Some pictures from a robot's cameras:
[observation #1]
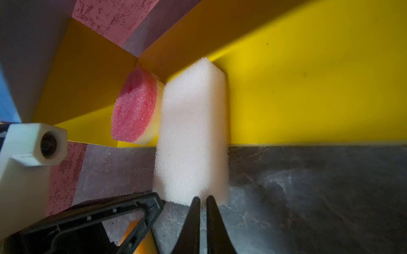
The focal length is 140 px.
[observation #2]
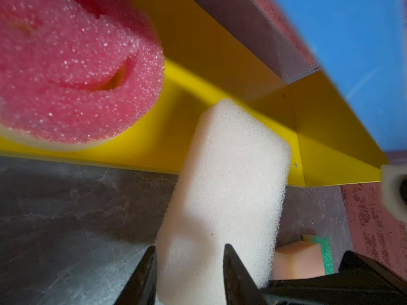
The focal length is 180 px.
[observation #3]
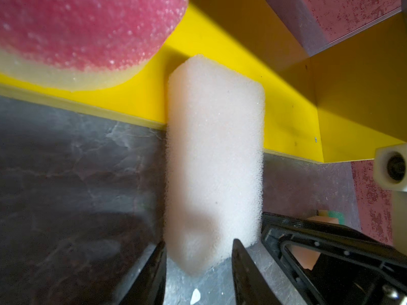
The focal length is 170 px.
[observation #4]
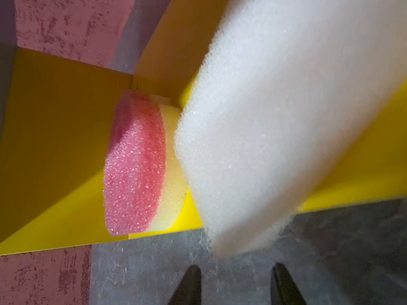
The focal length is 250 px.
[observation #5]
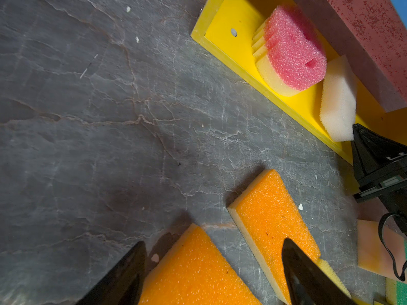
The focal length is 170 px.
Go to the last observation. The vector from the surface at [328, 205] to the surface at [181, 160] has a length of 24 cm.
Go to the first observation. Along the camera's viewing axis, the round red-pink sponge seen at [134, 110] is 18 cm out.
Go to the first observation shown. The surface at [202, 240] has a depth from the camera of 13 cm.
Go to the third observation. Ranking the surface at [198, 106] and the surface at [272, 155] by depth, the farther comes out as the surface at [272, 155].
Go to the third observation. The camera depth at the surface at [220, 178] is 11 cm.
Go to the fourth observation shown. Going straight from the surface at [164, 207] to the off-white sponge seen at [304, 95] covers 13 cm.
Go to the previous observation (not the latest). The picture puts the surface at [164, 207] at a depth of 18 cm.
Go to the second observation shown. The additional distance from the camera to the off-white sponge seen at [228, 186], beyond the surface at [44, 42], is 4 cm.
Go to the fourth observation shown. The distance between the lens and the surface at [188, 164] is 13 cm.
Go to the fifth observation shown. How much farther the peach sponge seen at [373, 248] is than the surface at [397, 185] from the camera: 6 cm.
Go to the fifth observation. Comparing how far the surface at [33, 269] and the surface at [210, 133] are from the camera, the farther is the surface at [210, 133].
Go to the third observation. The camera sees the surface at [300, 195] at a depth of 26 cm.
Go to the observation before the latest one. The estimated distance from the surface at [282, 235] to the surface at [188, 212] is 8 cm.
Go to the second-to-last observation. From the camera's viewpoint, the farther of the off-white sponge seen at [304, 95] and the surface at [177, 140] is the surface at [177, 140].
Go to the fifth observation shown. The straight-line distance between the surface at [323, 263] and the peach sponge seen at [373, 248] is 15 cm.
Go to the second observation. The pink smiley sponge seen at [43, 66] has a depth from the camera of 7 cm.
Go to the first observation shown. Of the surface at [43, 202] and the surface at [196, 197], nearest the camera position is the surface at [196, 197].
